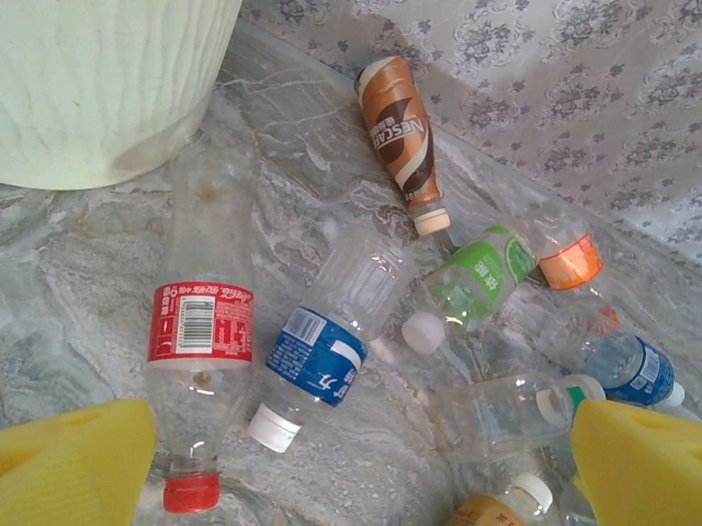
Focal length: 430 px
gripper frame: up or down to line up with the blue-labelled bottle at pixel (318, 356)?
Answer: down
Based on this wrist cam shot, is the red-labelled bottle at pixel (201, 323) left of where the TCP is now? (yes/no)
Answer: yes
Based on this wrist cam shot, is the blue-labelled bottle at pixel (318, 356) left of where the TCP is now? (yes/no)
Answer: yes
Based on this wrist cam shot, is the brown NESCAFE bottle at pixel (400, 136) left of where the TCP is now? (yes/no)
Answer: no
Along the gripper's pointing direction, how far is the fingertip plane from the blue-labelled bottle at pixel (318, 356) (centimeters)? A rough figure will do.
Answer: 15 cm
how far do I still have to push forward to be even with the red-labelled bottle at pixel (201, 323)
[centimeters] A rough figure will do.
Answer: 14 cm
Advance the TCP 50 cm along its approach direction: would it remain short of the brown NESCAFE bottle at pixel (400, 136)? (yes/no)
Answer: no
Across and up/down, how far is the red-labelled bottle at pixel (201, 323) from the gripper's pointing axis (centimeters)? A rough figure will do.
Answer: 9 cm to the left / 7 cm down
